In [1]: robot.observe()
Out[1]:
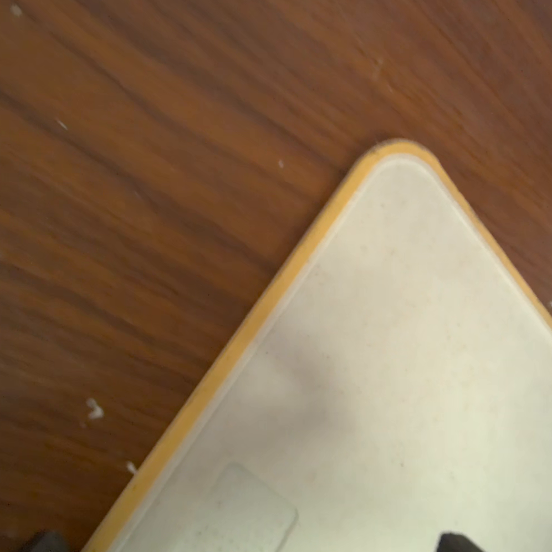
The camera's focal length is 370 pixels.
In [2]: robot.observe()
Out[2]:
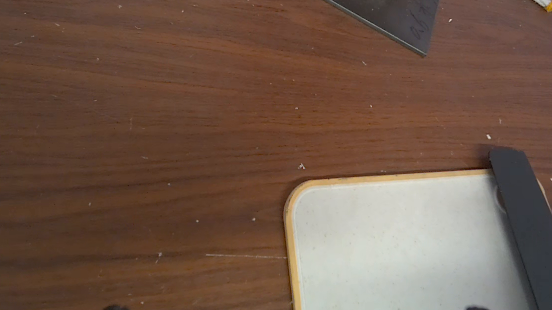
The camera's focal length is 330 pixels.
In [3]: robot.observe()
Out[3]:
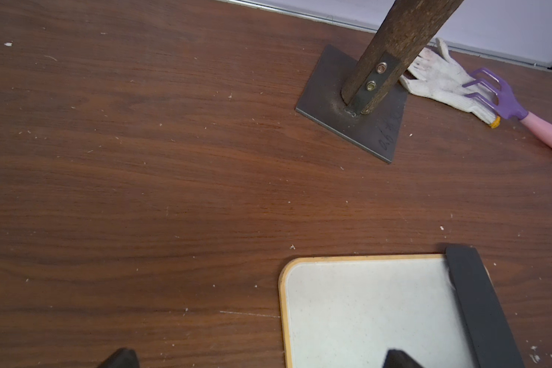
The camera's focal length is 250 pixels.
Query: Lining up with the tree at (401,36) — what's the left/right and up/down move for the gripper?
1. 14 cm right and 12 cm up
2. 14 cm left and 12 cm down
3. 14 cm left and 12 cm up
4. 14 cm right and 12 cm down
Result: 1
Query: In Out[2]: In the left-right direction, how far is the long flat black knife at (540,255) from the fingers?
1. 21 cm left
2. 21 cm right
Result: 2
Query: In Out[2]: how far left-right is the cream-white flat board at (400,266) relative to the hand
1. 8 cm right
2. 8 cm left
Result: 1
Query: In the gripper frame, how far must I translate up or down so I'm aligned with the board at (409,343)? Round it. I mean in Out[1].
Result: 2 cm up
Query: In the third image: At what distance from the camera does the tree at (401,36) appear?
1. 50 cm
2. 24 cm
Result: 2
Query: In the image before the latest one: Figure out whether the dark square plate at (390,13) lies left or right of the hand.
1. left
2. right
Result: 2
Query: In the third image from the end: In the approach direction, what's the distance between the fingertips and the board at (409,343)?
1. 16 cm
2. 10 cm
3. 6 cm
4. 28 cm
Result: 3
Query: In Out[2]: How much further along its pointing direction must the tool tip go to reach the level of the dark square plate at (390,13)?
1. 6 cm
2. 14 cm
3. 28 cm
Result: 3
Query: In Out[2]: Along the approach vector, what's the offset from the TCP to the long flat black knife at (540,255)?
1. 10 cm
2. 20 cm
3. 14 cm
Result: 3
